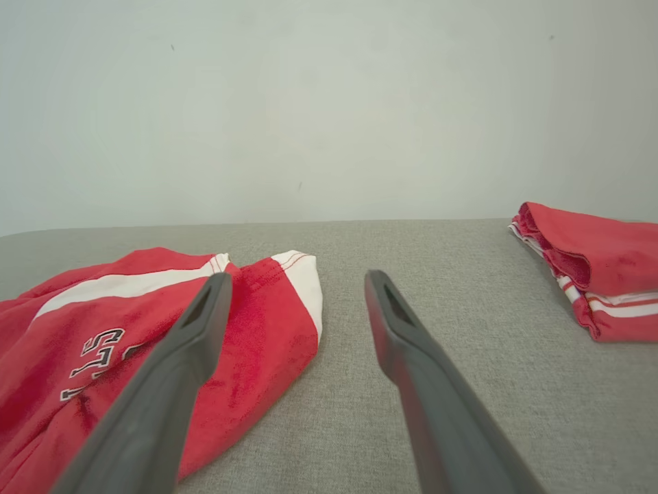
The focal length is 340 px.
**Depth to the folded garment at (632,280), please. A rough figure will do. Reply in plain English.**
From the viewpoint of this photo, the folded garment at (632,280) is 24 cm away.

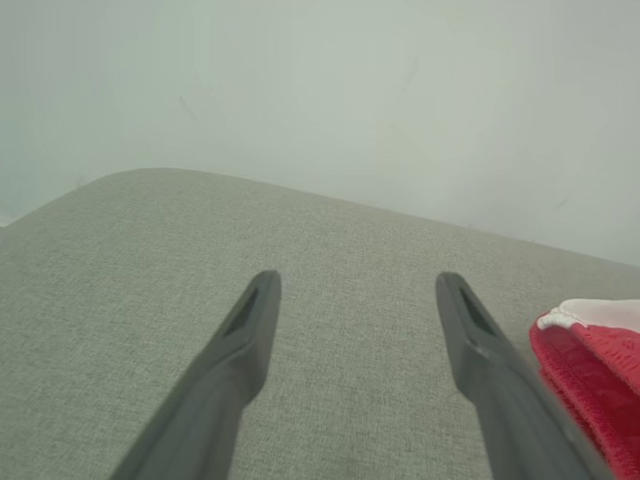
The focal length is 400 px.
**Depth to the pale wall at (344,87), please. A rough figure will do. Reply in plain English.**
From the viewpoint of this photo, the pale wall at (344,87) is 53 cm away.

